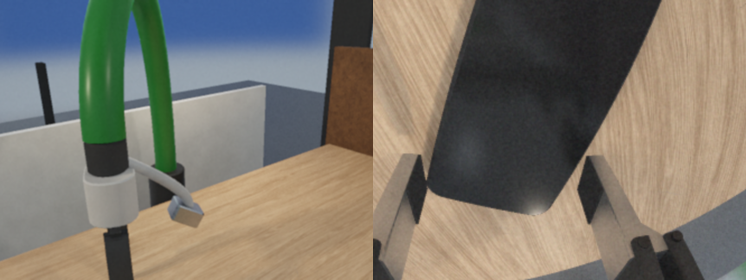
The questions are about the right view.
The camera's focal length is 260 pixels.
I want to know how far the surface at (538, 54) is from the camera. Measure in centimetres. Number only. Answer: 10.2
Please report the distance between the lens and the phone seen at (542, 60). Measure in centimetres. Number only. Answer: 10.4
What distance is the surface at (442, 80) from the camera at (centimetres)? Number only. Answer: 10.6
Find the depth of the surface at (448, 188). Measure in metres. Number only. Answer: 0.131
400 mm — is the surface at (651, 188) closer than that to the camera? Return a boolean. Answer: True
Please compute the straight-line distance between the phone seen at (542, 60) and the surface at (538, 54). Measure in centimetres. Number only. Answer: 0.3
